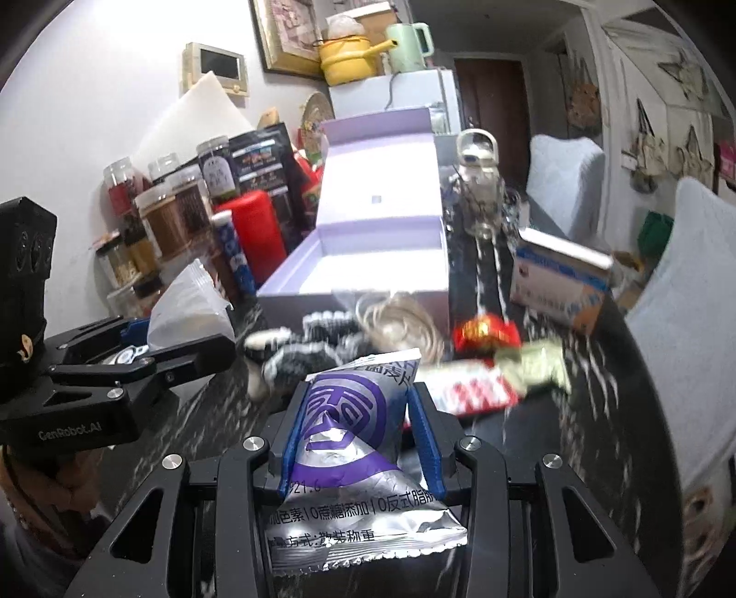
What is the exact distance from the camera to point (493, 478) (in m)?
0.061

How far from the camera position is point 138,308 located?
367 mm

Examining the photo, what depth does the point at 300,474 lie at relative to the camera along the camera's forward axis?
2.74 inches

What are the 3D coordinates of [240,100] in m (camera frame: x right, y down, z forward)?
(-0.348, -0.606, 0.584)

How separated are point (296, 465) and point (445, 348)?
0.232 m

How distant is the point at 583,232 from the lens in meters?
0.475

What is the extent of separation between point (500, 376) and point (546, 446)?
8.2 centimetres

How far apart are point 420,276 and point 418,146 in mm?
278

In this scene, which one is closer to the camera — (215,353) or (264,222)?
(215,353)

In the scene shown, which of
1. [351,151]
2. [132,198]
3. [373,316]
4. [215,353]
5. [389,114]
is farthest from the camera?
[351,151]

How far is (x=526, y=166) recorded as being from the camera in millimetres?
2991

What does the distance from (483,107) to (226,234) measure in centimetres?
386.0

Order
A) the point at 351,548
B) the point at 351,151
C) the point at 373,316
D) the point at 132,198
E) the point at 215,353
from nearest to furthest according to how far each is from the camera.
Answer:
the point at 351,548 → the point at 215,353 → the point at 373,316 → the point at 132,198 → the point at 351,151

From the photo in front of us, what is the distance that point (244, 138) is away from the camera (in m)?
0.437

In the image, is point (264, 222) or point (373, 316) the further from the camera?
point (264, 222)

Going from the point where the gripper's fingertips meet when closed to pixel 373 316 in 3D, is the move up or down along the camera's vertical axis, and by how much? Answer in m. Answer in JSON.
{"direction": "up", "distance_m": 0.034}

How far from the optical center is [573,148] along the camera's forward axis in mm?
509

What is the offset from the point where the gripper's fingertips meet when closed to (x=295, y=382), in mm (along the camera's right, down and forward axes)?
(-55, 19, 91)

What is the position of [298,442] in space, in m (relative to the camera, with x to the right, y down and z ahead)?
(-0.020, 0.041, 0.082)

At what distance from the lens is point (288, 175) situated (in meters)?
0.497

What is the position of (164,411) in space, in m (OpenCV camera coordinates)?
(-0.237, 0.117, 0.264)

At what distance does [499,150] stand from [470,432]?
400.2 centimetres

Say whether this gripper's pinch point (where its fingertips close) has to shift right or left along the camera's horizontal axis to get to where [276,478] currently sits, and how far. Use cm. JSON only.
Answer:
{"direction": "left", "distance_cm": 2.5}

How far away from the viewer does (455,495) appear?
0.203 ft

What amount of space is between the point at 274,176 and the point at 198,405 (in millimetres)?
426

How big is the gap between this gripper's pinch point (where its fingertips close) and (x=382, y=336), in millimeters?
123
